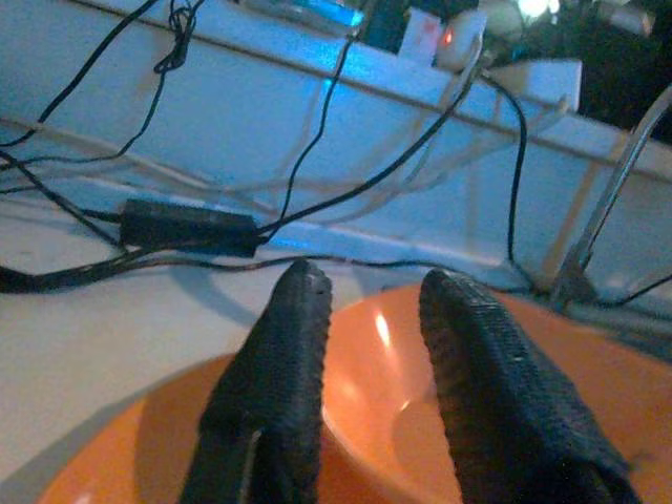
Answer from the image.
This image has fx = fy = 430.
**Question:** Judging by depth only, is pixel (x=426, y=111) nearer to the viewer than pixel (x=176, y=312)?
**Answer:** no

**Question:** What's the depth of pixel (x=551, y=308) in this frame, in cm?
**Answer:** 55.5cm

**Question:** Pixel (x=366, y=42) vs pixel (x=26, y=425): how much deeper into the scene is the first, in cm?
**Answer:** 30.0cm

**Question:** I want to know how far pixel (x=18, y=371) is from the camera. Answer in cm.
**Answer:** 23.4cm

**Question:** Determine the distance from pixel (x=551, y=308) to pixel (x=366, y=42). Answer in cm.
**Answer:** 41.1cm

